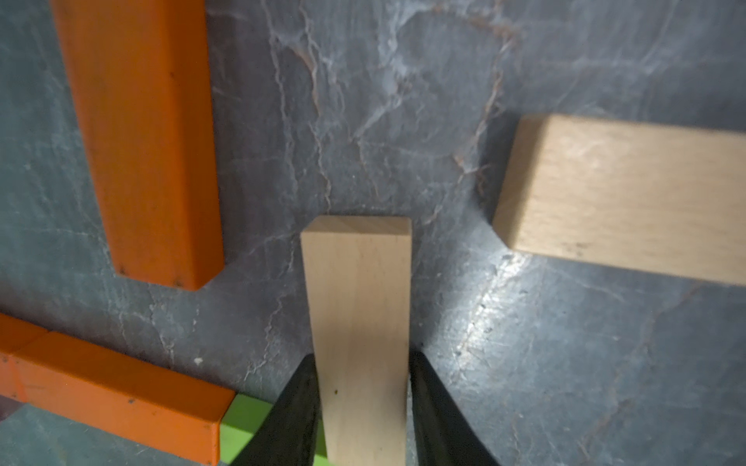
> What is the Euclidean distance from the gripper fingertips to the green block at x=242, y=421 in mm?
60 millimetres
